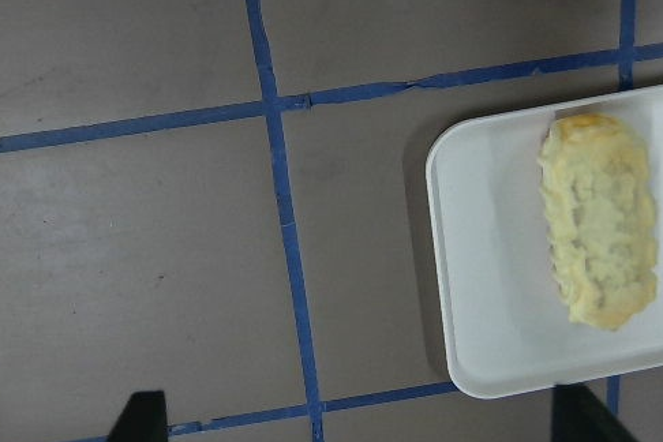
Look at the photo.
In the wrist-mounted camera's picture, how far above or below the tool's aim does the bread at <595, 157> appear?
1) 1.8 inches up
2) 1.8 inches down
1)
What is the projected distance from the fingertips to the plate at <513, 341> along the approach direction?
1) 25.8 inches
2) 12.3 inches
2)
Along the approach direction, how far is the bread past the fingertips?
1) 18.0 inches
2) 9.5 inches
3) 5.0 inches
2)
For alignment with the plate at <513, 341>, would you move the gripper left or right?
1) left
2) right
2)
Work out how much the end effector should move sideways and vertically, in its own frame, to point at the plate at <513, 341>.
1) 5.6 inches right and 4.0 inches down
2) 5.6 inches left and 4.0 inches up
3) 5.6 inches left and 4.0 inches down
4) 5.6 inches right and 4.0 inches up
1)
